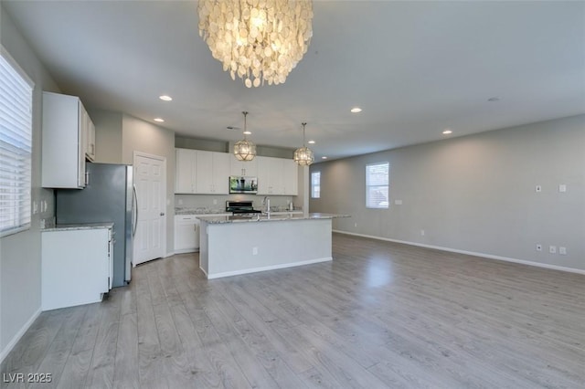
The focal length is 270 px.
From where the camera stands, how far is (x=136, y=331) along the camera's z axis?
8.25ft

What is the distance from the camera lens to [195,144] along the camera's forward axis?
6.64 m

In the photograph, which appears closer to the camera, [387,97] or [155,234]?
[387,97]

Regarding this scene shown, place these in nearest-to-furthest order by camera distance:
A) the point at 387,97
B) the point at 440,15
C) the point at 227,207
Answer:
the point at 440,15
the point at 387,97
the point at 227,207

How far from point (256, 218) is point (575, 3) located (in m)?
4.16

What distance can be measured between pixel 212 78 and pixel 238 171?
3782 mm

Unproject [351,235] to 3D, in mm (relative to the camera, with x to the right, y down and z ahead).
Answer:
(1978, 1364, 8938)

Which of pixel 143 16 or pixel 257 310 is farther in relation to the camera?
pixel 257 310

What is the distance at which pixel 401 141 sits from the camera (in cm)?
670

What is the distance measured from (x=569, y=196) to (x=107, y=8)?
696cm

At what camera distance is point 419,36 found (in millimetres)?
2348

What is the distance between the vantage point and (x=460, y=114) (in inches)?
179

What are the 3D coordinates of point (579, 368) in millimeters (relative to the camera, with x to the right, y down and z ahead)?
(2187, 1325, 2027)

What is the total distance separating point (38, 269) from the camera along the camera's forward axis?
283 cm

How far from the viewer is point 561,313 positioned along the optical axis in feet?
9.76

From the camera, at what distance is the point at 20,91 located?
7.75 feet

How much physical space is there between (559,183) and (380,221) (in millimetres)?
4035

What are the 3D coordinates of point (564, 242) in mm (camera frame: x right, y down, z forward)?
(4812, 849, 4715)

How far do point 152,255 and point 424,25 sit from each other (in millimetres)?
5497

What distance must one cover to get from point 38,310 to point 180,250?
10.1ft

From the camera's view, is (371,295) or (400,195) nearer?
(371,295)

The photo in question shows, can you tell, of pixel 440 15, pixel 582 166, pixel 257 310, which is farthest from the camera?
pixel 582 166

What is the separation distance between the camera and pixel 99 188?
366 cm
